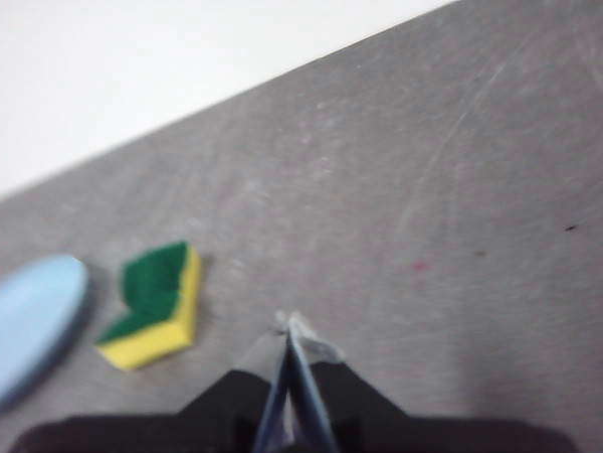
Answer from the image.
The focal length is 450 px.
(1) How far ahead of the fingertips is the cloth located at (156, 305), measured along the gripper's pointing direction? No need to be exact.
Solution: Roughly 18 centimetres ahead of the tips.
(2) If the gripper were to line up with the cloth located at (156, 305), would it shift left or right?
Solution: That's left.
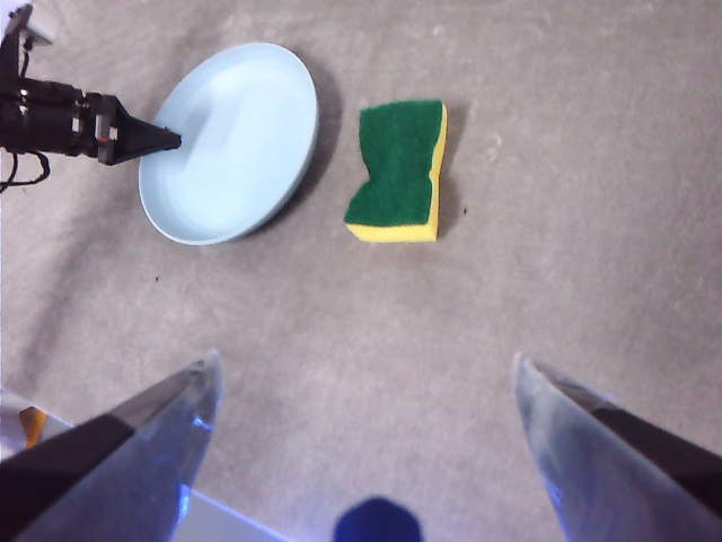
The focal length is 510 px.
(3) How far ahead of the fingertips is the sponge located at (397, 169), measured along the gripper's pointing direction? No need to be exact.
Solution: Roughly 25 centimetres ahead of the tips.
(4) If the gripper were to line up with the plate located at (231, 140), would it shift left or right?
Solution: That's left.
